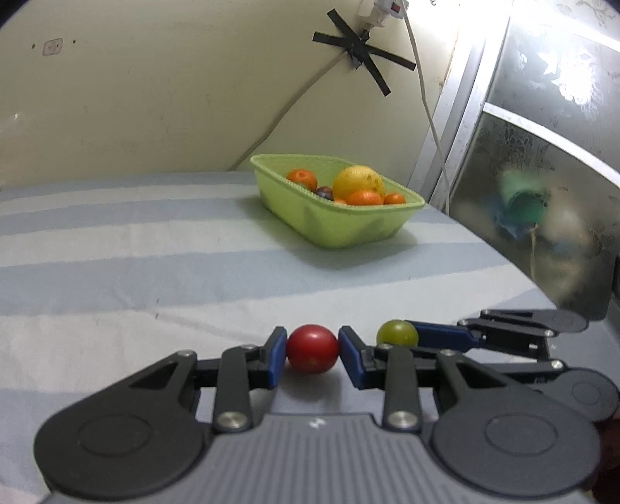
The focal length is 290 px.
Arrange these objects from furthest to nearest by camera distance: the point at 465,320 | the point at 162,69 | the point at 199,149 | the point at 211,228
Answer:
1. the point at 199,149
2. the point at 162,69
3. the point at 211,228
4. the point at 465,320

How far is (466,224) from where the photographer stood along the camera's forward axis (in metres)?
0.63

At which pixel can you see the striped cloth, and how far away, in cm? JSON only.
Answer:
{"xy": [154, 252], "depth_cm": 22.4}

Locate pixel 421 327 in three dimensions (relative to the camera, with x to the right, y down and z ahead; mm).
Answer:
(72, 42, 189)

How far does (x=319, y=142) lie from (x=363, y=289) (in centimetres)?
36.3

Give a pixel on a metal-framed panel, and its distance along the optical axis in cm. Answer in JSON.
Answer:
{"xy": [543, 174], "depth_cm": 43.4}

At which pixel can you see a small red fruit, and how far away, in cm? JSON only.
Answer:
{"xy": [312, 347], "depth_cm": 14.1}

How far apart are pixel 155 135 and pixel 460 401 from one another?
47.7 cm

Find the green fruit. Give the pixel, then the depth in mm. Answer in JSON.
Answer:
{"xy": [398, 332], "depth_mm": 176}

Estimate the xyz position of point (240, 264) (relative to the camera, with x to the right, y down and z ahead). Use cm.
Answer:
(-6.5, -0.2, 24.0)

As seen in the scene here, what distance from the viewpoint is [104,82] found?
0.877 feet

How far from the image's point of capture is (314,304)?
0.22 meters

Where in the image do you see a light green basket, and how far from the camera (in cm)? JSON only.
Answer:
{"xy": [341, 229], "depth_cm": 27.2}

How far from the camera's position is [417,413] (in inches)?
2.48

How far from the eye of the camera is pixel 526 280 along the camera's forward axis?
14.61 inches

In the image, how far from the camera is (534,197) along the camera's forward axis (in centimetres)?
46.3

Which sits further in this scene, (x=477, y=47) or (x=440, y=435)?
(x=477, y=47)

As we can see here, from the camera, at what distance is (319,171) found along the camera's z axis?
41.7 cm

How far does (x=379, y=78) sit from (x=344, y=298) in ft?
1.53

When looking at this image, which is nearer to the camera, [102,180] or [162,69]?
[162,69]

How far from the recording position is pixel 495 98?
1.567 feet

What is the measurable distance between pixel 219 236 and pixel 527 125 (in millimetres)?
621
